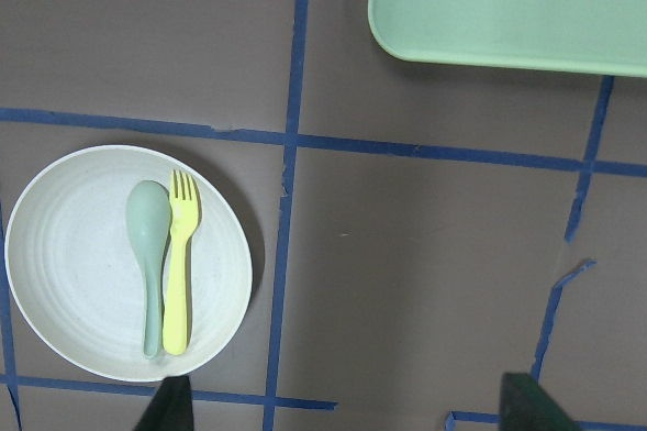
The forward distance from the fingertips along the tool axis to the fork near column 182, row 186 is 0.26 meters.
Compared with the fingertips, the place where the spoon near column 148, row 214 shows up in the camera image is higher.
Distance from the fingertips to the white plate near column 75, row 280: 0.35 meters.
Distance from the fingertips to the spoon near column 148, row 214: 0.30 meters.
